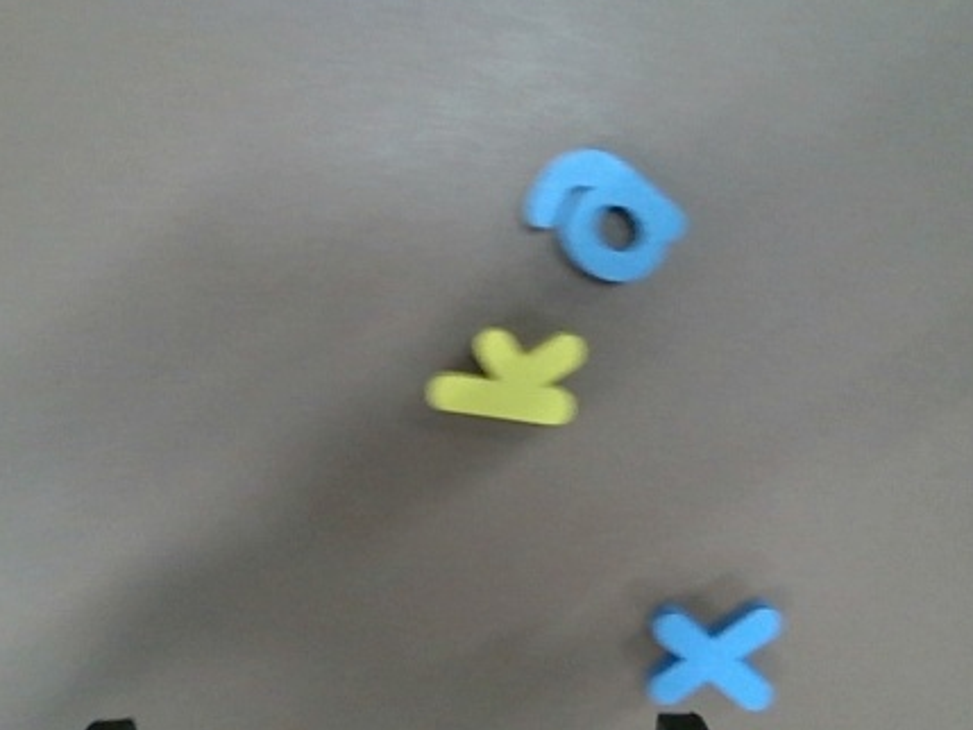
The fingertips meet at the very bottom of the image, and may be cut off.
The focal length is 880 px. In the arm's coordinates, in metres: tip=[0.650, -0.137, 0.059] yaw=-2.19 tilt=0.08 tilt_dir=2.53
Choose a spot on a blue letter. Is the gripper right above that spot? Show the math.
Blue letter: at (606, 216)
Going straight down, the gripper lands at: (413, 597)
Error right in the image ≈ 0.047 m
Error up in the image ≈ 0.094 m
Image right, in the arm's axes = (cos(yaw), sin(yaw)) = (cos(-2.19), sin(-2.19)) = (-0.580, -0.814)
Image up, in the arm's axes = (-sin(yaw), cos(yaw)) = (0.814, -0.580)
Move = error right × image right + error up × image up = 0.047 × (-0.580, -0.814) + 0.094 × (0.814, -0.580) = (0.049, -0.093) m
Goal = tip + move = (0.650, -0.137) + (0.049, -0.093) = (0.699, -0.230) m
Distance to move = √(0.049² + (-0.093)²) = 0.105 m
Lined up (within 0.02 m)? 0.105 ≥ 0.02, so no
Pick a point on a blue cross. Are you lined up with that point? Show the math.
Blue cross: at (715, 656)
Going straight down, the gripper lands at: (413, 597)
Error right in the image ≈ 0.077 m
Error up in the image ≈ -0.015 m
Image right, in the arm's axes = (cos(yaw), sin(yaw)) = (cos(-2.19), sin(-2.19)) = (-0.580, -0.814)
Image up, in the arm's axes = (-sin(yaw), cos(yaw)) = (0.814, -0.580)
Move = error right × image right + error up × image up = 0.077 × (-0.580, -0.814) + (-0.015) × (0.814, -0.580) = (-0.057, -0.054) m
Goal = tip + move = (0.650, -0.137) + (-0.057, -0.054) = (0.593, -0.191) m
Distance to move = √((-0.057)² + (-0.054)²) = 0.079 m
Lined up (within 0.02 m)? 0.079 ≥ 0.02, so no
